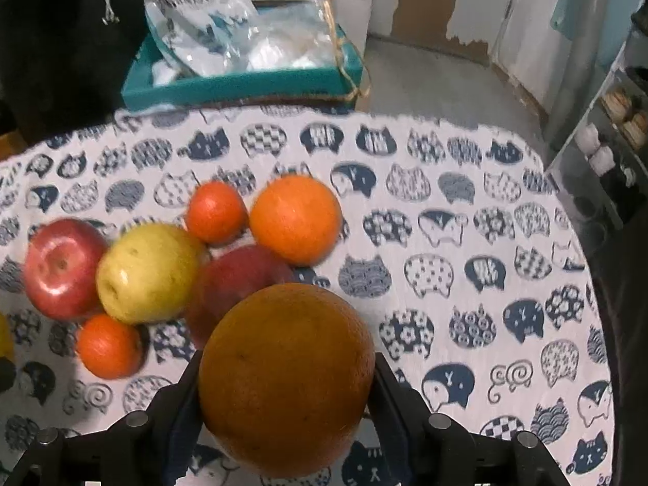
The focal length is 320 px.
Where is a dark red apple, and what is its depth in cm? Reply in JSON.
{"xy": [251, 268], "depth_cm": 16.2}
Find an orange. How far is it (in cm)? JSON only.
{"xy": [297, 214], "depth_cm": 19.5}
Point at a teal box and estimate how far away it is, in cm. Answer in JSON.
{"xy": [289, 84], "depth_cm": 38.0}
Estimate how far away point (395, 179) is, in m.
0.261
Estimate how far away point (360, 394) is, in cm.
8.3
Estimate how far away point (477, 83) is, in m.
1.052
